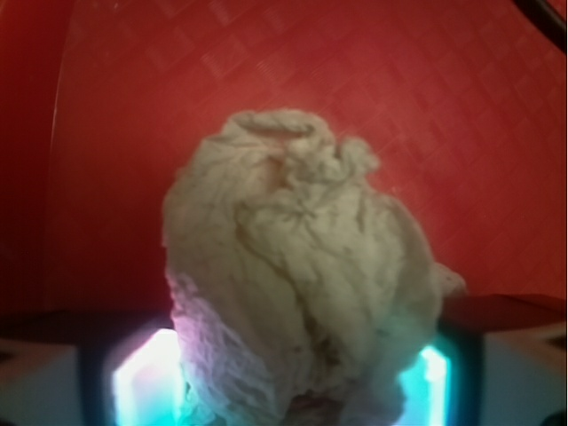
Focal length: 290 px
**Question:** Guess how far the point at (462, 19) is from the lens. Roughly is fine.
**Answer:** 77 mm

**Question:** Give me the depth of the point at (540, 209). Roughly is fine.
**Answer:** 83 mm

**Question:** So how far is the point at (500, 248) from the point at (558, 291)? Roughly is fine.
**Answer:** 32 mm

**Question:** please estimate depth for the point at (558, 291)
Roughly is fine.
**Answer:** 86 mm

**Question:** So how far away from us is the point at (390, 164) in this picture? Roughly is fine.
**Answer:** 77 mm

**Question:** How far away does the point at (486, 165) sit from the point where this was shot? Roughly is fine.
**Answer:** 80 mm

**Question:** What's the distance to the point at (494, 35) from the camera position? Roughly is fine.
**Answer:** 78 mm

